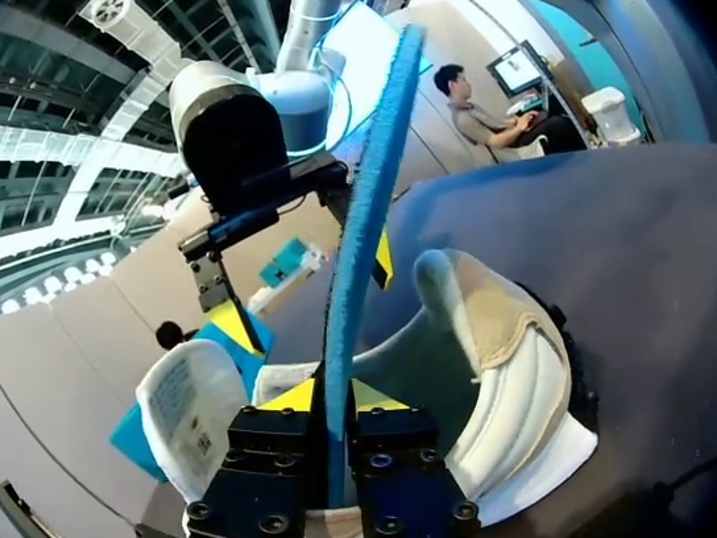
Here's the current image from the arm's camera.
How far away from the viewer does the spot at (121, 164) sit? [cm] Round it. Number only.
350
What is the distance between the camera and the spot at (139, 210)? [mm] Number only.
4681
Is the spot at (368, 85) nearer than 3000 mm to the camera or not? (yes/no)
Yes
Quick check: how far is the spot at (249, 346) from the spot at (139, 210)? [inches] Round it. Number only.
265
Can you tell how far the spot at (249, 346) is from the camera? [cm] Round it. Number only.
14
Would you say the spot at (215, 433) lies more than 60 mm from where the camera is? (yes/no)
Yes
